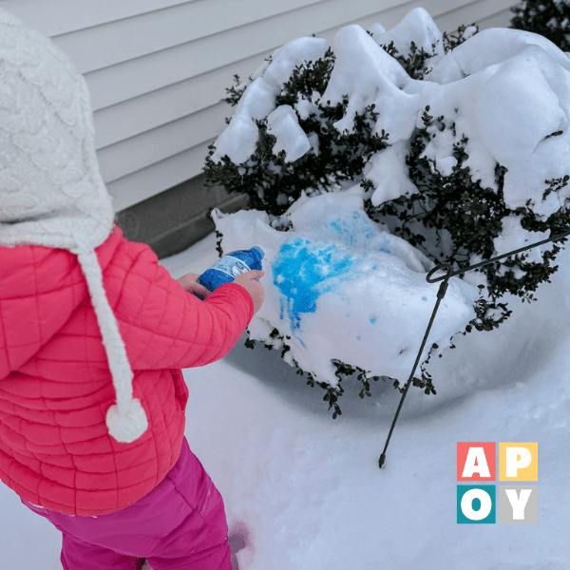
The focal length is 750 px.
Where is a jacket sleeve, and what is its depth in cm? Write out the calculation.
Position in the image: (170, 313)
Opposite edges: (104, 279), (233, 344)
Size in pixels = sqrt((233 - 104)^2 + (344 - 279)^2) = 144 px
Real size ≈ 19.4 cm
Distance from the camera = focal length * real size / size in pixels = 750 * 19.4 / 144 = 101.0 cm
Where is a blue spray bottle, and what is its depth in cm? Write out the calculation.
Position in the image: (231, 267)
Opposite edges: (196, 295), (262, 251)
Size in pixels = sqrt((262 - 196)^2 + (295 - 251)^2) = 79 px
Real size ≈ 13.2 cm
Distance from the camera = focal length * real size / size in pixels = 750 * 13.2 / 79 = 125.3 cm
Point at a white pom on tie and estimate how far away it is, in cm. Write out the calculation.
Position in the image: (116, 352)
Opposite edges: (87, 248), (133, 440)
Size in pixels = sqrt((133 - 87)^2 + (440 - 248)^2) = 197 px
Real size ≈ 25.7 cm
Distance from the camera = focal length * real size / size in pixels = 750 * 25.7 / 197 = 97.8 cm
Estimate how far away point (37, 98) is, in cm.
89.7
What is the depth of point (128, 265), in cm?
98.6
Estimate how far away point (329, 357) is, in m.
1.522
